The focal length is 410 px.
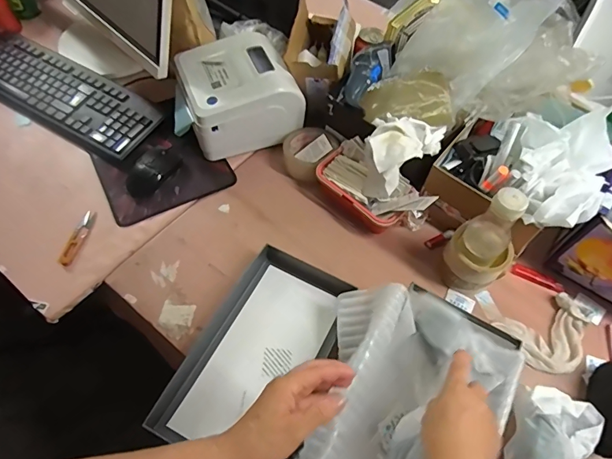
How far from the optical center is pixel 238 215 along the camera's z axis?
727 millimetres

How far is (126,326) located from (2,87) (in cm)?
82.7

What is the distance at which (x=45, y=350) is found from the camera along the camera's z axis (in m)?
1.307

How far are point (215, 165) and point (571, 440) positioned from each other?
0.672 metres

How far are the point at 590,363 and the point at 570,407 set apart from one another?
13.6cm

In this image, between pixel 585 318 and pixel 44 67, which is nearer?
pixel 585 318

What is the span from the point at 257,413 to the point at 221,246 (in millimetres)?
359

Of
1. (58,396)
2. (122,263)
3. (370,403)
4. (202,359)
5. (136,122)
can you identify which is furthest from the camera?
(58,396)

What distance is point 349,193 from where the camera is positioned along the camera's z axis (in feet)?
2.270

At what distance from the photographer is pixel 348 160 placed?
721 millimetres

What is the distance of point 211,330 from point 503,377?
15.24 inches

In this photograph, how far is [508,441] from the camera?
530mm

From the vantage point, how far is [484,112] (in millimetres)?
708

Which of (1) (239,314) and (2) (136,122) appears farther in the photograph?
(2) (136,122)

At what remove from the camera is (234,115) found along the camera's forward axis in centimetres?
69.6

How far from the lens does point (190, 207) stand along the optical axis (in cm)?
72.4

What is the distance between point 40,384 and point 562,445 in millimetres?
1438

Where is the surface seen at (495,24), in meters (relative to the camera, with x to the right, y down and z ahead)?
(0.285, -0.309, 0.636)

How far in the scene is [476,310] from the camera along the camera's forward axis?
64.0 cm

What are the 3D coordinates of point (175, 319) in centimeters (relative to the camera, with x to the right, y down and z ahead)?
(-19.6, 13.5, 61.5)

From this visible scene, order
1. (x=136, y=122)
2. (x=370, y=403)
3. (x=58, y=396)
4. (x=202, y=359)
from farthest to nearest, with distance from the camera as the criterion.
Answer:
(x=58, y=396) > (x=136, y=122) > (x=202, y=359) > (x=370, y=403)

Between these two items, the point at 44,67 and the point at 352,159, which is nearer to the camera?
the point at 352,159

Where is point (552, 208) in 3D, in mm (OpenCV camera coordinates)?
(340, -29, 577)
